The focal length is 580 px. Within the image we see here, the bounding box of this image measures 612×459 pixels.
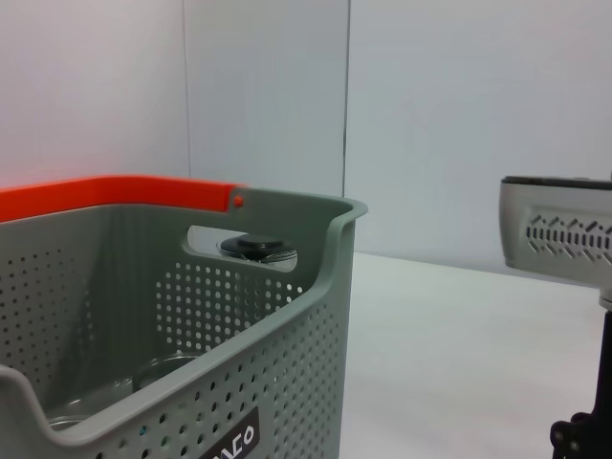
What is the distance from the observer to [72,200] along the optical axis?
47.1 cm

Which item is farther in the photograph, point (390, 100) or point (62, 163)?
point (390, 100)

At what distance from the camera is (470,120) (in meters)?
0.850

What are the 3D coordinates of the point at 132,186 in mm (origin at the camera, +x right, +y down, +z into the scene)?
(-142, -39, 496)

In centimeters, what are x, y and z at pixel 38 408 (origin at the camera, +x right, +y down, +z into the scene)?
(-7.7, 5.2, 17.4)

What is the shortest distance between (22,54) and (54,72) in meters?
0.030

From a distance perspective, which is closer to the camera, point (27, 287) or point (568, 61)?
point (27, 287)

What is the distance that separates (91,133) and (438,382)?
380 millimetres

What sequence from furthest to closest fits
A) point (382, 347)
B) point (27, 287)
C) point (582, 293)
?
point (582, 293) > point (382, 347) > point (27, 287)

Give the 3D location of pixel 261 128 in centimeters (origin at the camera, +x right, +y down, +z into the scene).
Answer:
(-6.3, -17.1, 95.1)

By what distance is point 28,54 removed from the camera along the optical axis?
0.433m

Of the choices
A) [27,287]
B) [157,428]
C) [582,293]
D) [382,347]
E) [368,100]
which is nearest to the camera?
[157,428]

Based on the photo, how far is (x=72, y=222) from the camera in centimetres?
46.9

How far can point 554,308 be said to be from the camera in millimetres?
730

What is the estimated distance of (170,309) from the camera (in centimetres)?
51.2

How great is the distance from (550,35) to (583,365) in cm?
45.1

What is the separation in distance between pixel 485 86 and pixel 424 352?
425 millimetres

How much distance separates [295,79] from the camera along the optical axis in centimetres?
90.9

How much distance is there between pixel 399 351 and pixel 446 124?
0.402 meters

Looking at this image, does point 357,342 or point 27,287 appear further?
point 357,342

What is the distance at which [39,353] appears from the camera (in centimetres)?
45.9

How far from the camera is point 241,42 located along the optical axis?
92.0 cm

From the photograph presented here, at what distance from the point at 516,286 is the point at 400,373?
0.323 metres
